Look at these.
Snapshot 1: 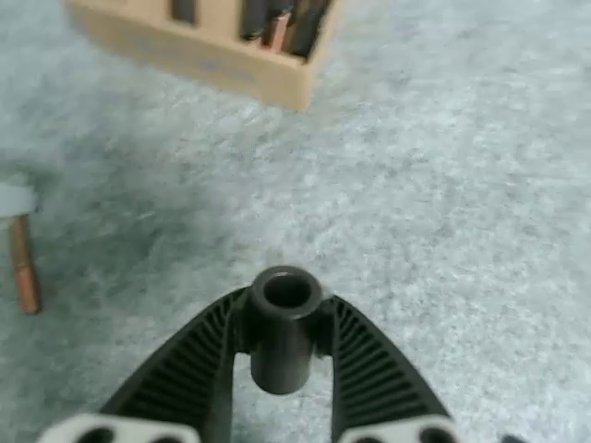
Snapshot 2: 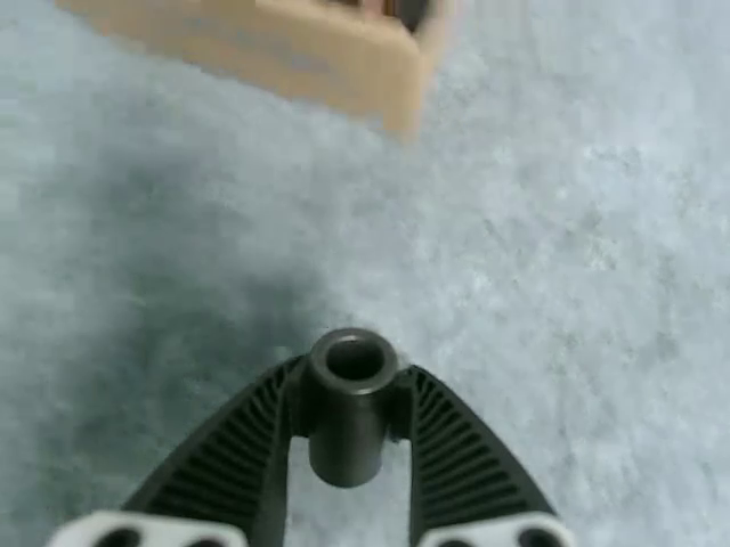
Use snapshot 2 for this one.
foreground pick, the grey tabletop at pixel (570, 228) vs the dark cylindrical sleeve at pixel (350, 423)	The dark cylindrical sleeve
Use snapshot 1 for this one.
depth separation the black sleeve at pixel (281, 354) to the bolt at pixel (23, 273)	129 millimetres
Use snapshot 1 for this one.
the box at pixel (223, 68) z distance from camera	252 millimetres
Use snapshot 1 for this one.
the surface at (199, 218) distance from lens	253 millimetres
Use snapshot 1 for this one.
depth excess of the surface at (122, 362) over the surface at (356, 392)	149 millimetres
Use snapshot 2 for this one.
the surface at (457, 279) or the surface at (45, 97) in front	The surface at (457, 279)
